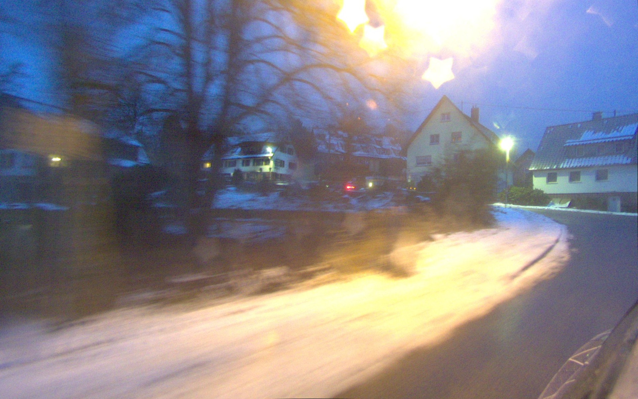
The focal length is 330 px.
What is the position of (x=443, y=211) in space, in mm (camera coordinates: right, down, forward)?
(4623, 543, 11883)

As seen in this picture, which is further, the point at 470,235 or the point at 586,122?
the point at 586,122

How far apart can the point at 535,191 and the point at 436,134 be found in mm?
14089

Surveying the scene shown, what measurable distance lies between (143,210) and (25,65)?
1347cm

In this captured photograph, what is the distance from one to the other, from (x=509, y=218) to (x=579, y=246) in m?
6.03

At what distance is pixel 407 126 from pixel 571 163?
2865 cm

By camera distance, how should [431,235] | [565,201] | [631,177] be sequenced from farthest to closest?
[565,201] → [631,177] → [431,235]

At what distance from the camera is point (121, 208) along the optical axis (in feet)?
48.1

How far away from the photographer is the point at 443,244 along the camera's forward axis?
8.02 metres

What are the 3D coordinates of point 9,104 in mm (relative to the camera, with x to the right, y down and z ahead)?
(-2455, -709, 2655)

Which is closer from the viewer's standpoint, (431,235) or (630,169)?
(431,235)

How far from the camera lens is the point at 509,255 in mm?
7342

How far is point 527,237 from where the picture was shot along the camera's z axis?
10.3 metres

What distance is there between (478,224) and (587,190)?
94.8 ft

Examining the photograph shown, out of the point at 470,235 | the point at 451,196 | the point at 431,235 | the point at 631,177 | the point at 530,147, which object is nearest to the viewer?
the point at 431,235

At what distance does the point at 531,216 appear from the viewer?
17.4m

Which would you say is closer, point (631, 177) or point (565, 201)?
point (631, 177)

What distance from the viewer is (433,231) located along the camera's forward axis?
925 centimetres

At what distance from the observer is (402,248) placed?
7881 millimetres

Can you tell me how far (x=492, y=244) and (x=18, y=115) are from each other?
9386mm

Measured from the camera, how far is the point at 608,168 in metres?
31.2

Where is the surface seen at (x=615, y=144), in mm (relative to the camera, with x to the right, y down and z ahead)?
(28549, -4661, 31323)

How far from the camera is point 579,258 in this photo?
7.90m
